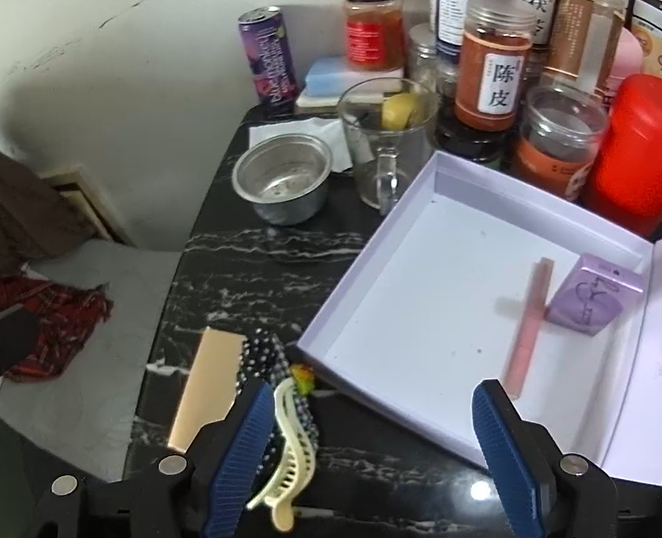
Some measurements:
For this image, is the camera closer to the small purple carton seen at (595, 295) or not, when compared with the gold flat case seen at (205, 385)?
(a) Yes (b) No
(a)
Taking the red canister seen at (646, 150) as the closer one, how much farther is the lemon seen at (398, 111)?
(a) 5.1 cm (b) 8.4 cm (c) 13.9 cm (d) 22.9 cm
(c)
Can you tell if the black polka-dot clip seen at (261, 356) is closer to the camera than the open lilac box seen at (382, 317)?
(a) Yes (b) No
(a)
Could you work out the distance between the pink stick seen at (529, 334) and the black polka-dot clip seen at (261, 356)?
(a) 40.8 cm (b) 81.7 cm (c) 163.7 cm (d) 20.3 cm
(d)
